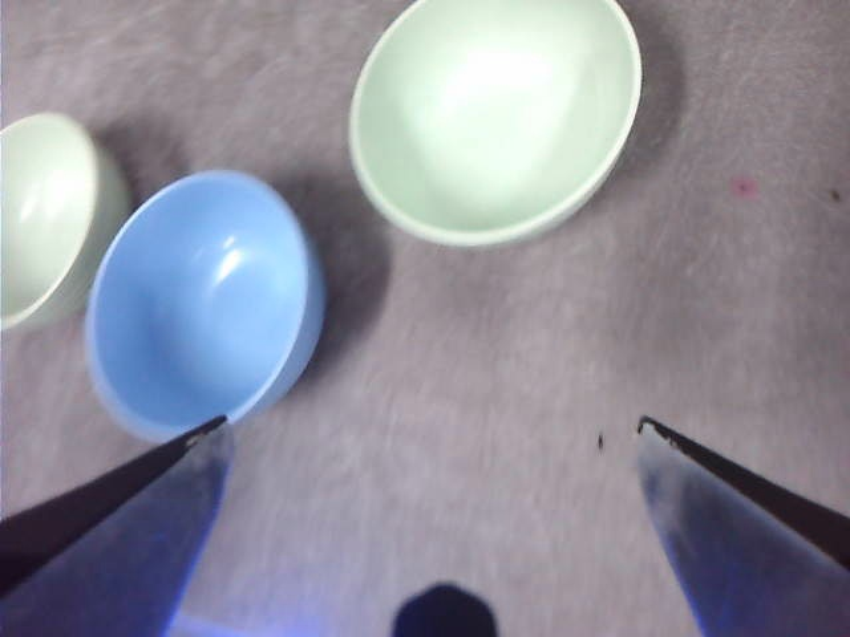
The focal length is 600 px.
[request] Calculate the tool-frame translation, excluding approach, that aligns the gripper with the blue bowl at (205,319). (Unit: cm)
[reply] Left by 13.9cm, then down by 6.1cm
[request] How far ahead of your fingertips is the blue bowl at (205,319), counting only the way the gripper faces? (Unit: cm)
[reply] About 22.3cm
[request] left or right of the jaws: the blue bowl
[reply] Left
